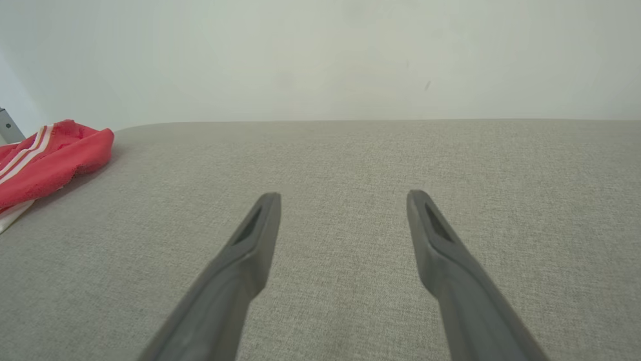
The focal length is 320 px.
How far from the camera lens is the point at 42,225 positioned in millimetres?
337

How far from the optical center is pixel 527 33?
16.93 inches

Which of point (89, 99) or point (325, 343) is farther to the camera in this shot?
point (89, 99)

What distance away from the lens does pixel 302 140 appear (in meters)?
0.40

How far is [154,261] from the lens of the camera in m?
0.25

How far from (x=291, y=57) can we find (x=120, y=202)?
1.275 ft

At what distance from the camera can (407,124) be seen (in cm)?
40.0

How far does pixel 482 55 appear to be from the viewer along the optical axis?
46.9 cm

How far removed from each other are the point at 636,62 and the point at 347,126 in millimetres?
418

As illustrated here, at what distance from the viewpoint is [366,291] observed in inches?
7.44

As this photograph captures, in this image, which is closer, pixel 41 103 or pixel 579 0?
pixel 579 0

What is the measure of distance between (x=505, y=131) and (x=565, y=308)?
0.23 meters

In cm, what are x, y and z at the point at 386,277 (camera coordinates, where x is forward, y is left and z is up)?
(19.5, -4.2, -6.1)

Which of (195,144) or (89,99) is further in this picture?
(89,99)

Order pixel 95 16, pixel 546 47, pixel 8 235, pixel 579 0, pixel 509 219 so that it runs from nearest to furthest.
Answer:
1. pixel 509 219
2. pixel 8 235
3. pixel 579 0
4. pixel 546 47
5. pixel 95 16

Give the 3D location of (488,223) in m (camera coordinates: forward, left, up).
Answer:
(0.214, -0.121, -0.030)

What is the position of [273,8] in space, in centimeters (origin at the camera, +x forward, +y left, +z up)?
(56.6, 7.9, 29.8)

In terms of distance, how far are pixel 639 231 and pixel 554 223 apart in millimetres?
51

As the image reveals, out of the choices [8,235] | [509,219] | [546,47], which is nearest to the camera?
[509,219]

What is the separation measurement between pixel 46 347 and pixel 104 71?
763 mm

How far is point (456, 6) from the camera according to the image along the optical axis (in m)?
0.45

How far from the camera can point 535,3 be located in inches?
16.13

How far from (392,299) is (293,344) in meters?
0.06
